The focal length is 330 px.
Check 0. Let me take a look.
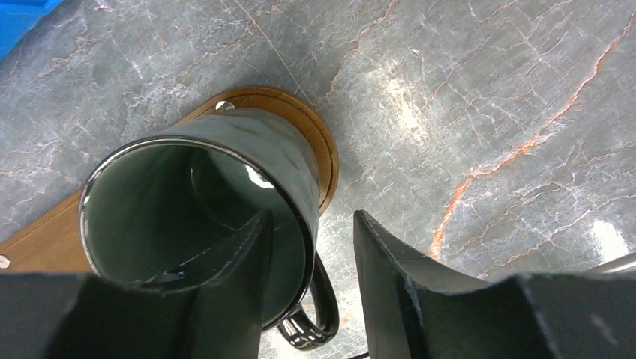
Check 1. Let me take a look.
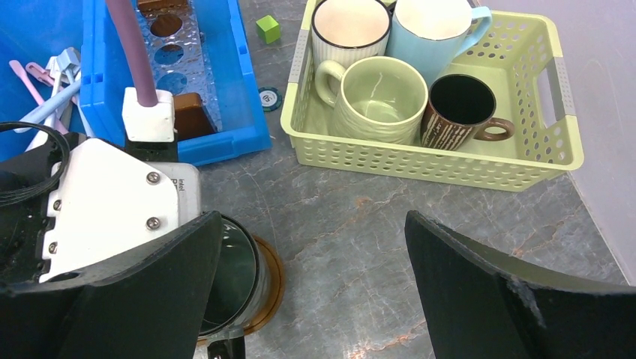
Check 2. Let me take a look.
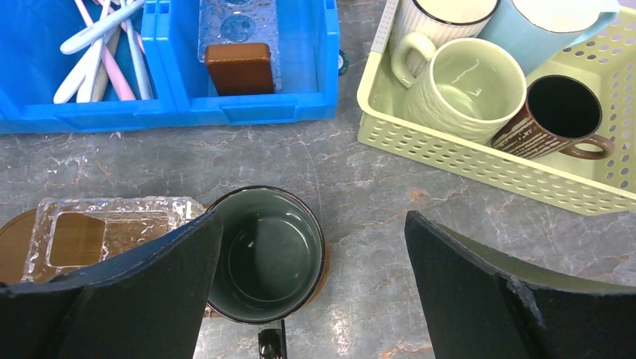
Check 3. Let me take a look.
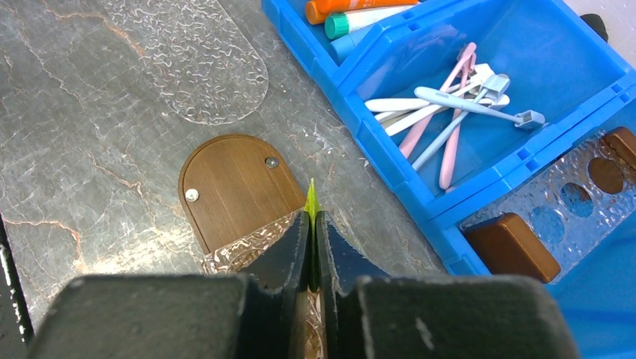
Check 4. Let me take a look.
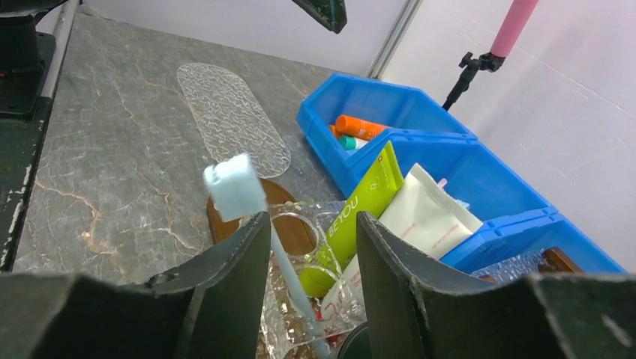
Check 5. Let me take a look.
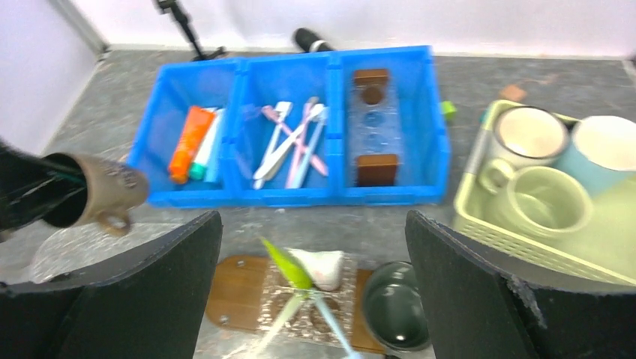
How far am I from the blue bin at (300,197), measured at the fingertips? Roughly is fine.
Approximately 333 millimetres.

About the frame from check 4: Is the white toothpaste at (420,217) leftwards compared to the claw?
No

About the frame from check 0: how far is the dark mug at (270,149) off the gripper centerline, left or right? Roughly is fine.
About 16 millimetres to the left.

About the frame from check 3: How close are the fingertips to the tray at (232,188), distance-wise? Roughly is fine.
I estimate 166 millimetres.

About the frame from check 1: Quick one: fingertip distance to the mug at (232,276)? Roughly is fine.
Something like 198 millimetres.

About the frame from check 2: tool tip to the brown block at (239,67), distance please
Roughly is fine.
About 207 millimetres straight-line.

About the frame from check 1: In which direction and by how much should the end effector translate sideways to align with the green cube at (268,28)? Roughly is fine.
It comes to 67 millimetres to the left.

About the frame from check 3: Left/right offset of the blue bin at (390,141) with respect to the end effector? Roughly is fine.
71 millimetres to the right, roughly.

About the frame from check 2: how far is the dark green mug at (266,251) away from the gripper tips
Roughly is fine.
Close to 160 millimetres.

